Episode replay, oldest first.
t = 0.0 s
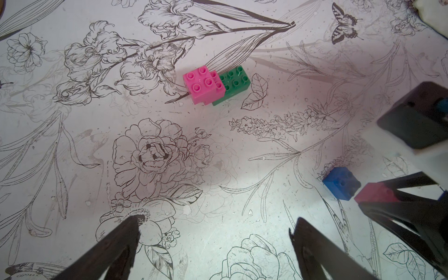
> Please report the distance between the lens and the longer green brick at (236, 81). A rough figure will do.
It's roughly 0.23 m from the lens.
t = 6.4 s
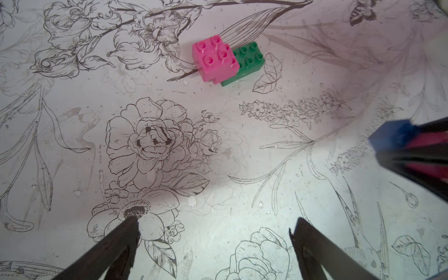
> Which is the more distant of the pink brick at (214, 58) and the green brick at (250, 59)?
The farther one is the green brick.
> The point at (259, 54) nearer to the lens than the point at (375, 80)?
yes
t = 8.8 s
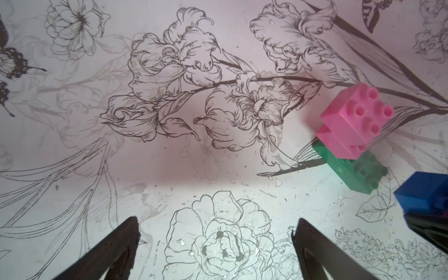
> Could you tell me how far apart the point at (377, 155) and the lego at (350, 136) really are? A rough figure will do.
~0.10 m
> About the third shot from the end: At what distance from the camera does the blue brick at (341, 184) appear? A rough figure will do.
Looks like 0.22 m.
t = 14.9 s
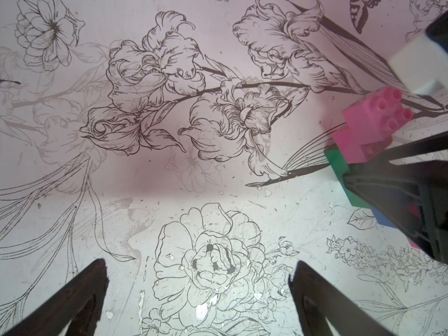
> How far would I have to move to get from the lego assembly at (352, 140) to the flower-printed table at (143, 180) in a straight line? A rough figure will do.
0.18 m
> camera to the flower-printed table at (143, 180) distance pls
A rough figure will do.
Looks like 0.16 m.
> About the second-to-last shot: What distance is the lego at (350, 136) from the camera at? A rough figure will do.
It's 0.12 m away.
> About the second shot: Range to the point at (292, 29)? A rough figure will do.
0.25 m.
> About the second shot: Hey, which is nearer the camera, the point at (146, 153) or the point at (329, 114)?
The point at (146, 153) is closest.
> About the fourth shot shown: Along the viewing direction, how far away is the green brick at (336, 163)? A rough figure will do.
Looks like 0.21 m.
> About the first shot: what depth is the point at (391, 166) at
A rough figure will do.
Around 0.25 m.
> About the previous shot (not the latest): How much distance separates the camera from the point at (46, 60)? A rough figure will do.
0.14 m or so.
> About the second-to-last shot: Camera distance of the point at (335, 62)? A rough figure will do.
That's 0.18 m.
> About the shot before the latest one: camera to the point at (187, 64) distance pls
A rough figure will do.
About 0.16 m.
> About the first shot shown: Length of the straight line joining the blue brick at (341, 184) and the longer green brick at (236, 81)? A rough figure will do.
The distance is about 0.20 m.
